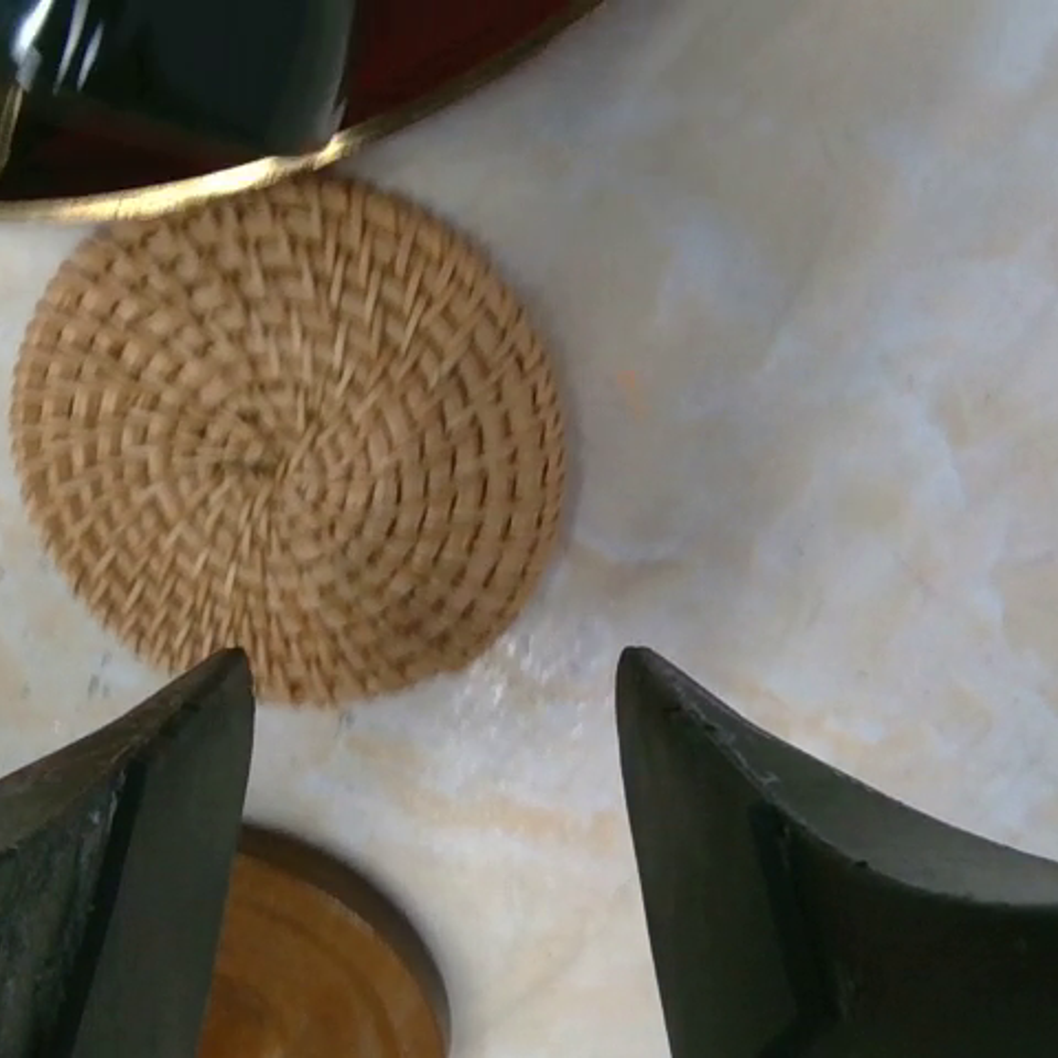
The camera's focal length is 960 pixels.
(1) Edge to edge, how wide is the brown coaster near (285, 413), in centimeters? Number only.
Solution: 10.0
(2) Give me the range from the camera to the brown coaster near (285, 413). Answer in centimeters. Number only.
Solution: 16.6
